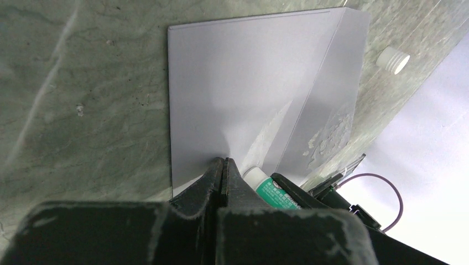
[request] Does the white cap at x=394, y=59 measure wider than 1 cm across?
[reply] yes
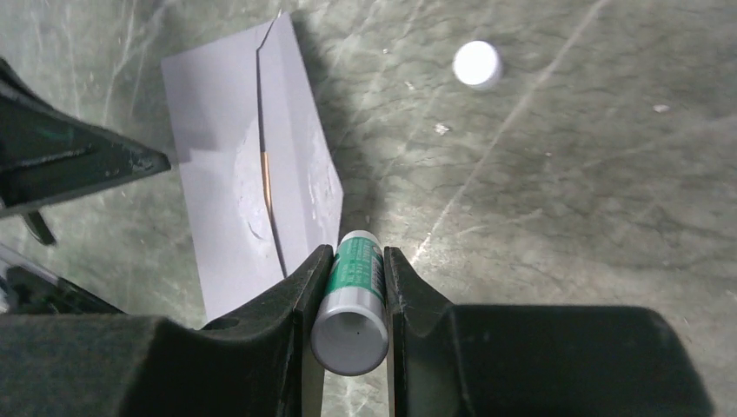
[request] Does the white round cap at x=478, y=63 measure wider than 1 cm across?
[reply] yes
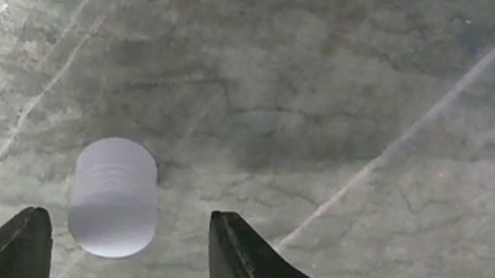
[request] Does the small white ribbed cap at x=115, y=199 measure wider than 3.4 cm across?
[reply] no
